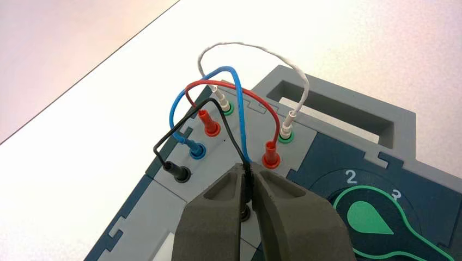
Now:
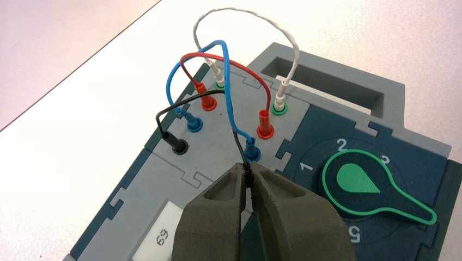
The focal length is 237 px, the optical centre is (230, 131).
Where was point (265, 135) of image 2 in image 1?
[270, 164]
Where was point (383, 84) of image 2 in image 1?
[393, 111]
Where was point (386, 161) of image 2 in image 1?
[397, 195]
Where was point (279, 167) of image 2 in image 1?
hidden
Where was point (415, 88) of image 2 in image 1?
[423, 109]
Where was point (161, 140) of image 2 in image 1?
[162, 167]
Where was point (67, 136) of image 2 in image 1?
[66, 152]
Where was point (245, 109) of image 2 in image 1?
[250, 135]
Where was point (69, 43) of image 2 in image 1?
[70, 57]
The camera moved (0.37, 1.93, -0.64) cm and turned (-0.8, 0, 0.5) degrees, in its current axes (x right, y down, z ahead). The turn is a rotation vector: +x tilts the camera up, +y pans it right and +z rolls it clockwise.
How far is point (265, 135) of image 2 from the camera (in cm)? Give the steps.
In image 1: (270, 164)
Lens distortion: small
Without the rotation = (270, 164) rotated by (0.8, 0, -0.5) degrees = (270, 160)
Shift in y = 160 - 135 = 25 px
Pixels from centre = 160 - 131 = 29 px
Depth = (focal length * move down - pixels from centre * move ahead) / shift = (237 * 1.93 - 29 * (-0.64)) / 25 = (457.41 - (-18.56)) / 25 = 475.97 / 25 = 19.0 cm
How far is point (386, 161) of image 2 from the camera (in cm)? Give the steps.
In image 1: (397, 195)
Lens distortion: small
Without the rotation = (397, 195) rotated by (0.8, 0, -0.5) degrees = (397, 190)
Shift in y = 190 - 161 = 29 px
Pixels from centre = 190 - 131 = 59 px
Depth = (focal length * move down - pixels from centre * move ahead) / shift = (237 * 1.93 - 59 * (-0.64)) / 29 = (457.41 - (-37.76)) / 29 = 495.17 / 29 = 17.1 cm
